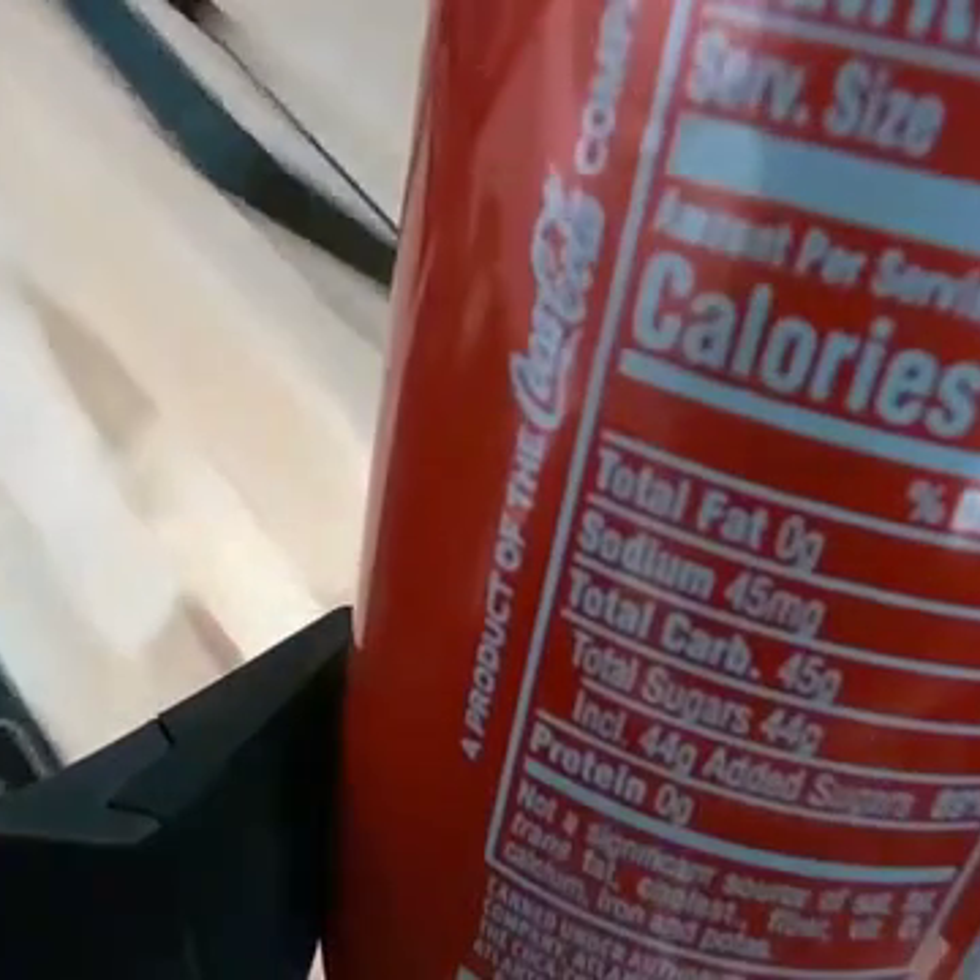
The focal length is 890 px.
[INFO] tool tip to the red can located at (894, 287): 2.7 inches
